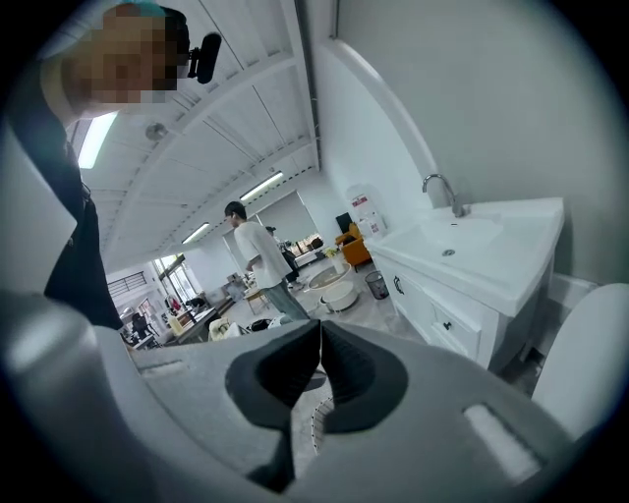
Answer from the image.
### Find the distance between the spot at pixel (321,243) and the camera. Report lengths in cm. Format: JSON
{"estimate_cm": 498.5}

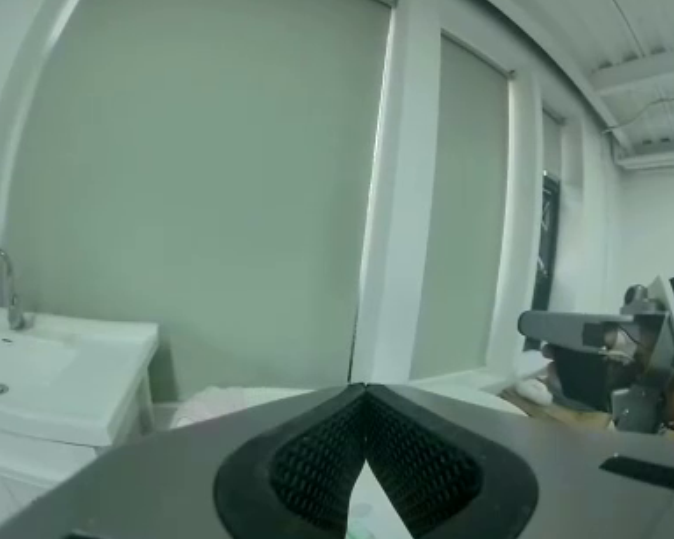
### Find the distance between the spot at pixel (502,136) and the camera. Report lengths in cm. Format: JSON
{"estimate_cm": 151.5}

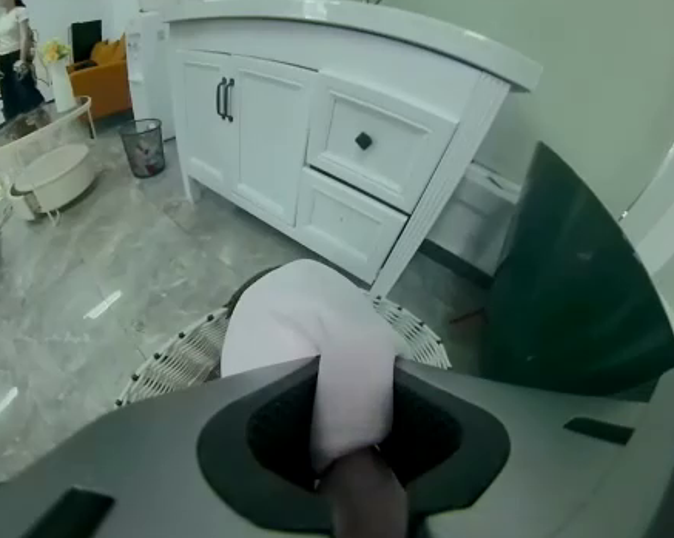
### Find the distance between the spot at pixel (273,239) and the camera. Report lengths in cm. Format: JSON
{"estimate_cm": 93.4}

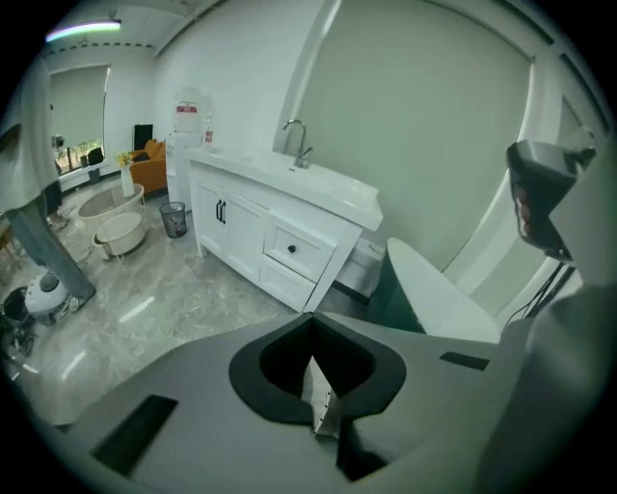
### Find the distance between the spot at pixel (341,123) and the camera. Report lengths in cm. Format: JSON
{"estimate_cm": 80.5}

